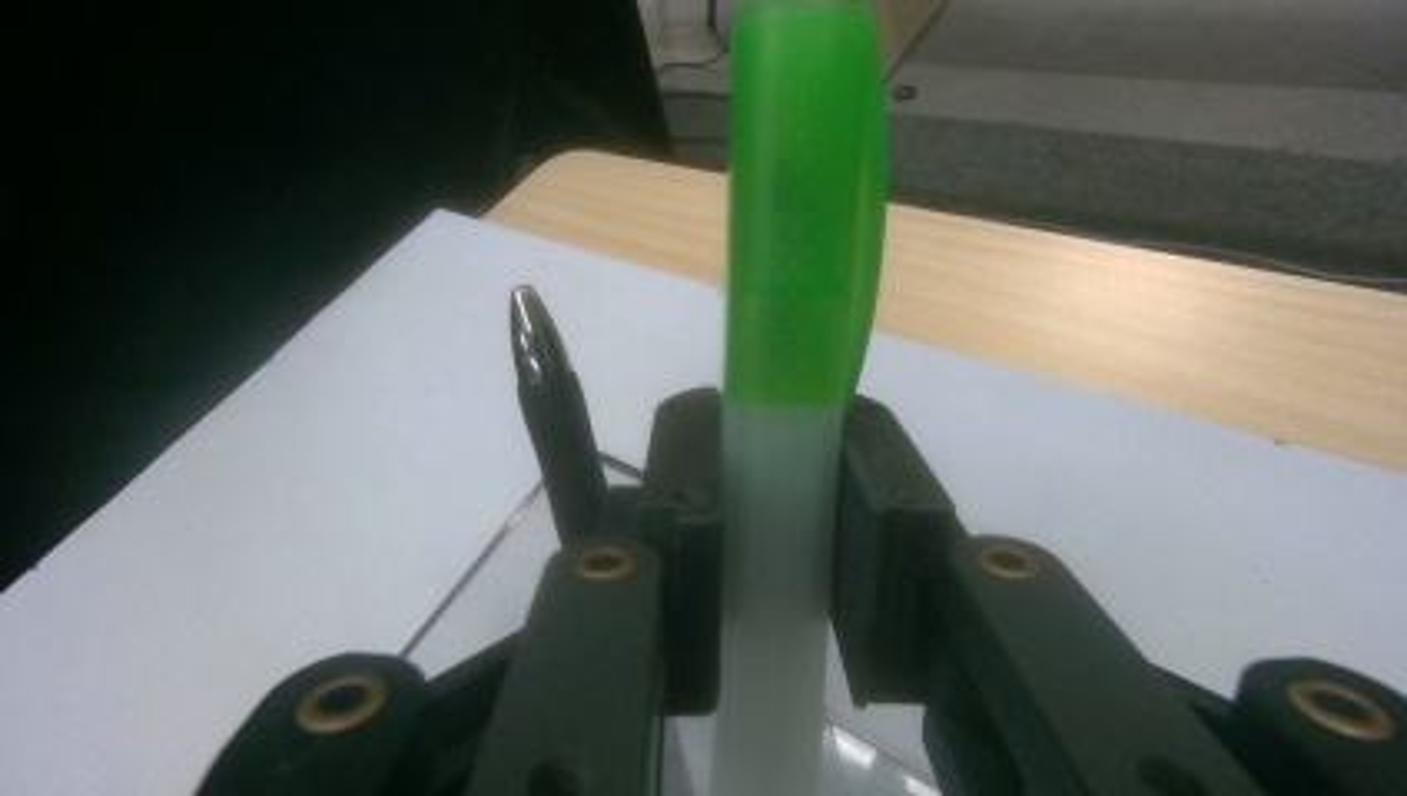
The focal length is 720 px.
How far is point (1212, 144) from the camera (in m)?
1.288
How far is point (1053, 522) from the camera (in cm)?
21.5
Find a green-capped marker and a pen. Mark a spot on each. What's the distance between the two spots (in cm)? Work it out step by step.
Green-capped marker: pixel (808, 77), depth: about 6.9 cm
Pen: pixel (549, 386), depth: about 12.3 cm
Gap across the image: about 4.6 cm
Depth gap = 12.3 - 6.9 = 5.4 cm
Straight-line distance = sqrt(gap across the image^2 + depth gap^2) = sqrt(4.6^2 + 5.4^2) = 7.1 cm
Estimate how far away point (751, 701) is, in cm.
8.8
